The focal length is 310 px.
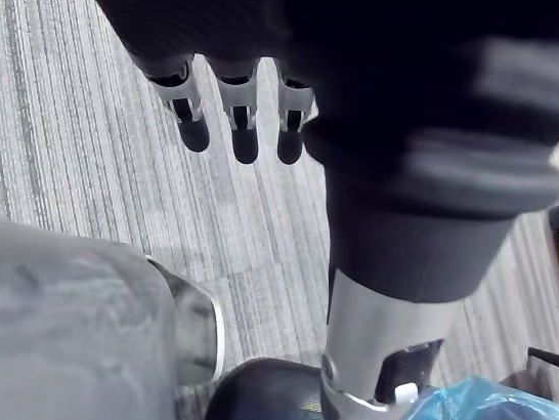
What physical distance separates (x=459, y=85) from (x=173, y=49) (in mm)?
64

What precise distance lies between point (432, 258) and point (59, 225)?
0.397 metres

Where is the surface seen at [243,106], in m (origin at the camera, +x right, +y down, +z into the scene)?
(-0.017, -0.048, 0.145)

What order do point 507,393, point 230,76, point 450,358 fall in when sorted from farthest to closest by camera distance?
1. point 450,358
2. point 507,393
3. point 230,76

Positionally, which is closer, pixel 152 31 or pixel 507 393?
pixel 152 31

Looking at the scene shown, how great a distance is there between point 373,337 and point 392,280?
0.063 ft

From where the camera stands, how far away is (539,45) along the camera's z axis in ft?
0.130

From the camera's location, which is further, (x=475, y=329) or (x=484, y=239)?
(x=475, y=329)

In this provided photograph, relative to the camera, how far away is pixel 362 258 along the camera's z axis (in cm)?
6.7

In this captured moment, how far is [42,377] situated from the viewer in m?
0.179

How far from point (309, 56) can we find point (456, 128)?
28 millimetres

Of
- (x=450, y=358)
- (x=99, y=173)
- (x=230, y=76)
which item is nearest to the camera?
(x=230, y=76)

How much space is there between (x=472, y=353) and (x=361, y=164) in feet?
2.658

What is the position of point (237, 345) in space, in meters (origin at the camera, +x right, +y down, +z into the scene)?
(-0.055, 0.178, 0.412)

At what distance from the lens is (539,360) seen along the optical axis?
2.572 ft

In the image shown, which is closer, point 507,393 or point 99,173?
point 507,393

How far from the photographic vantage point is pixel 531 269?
84.2 centimetres

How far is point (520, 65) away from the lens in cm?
4.1

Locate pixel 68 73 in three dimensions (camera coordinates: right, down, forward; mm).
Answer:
(-249, -161, 381)

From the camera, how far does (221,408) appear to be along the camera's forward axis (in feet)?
1.214

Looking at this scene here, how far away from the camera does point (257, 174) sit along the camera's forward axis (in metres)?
0.476

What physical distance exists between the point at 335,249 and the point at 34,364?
0.638ft

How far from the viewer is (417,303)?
0.068 metres
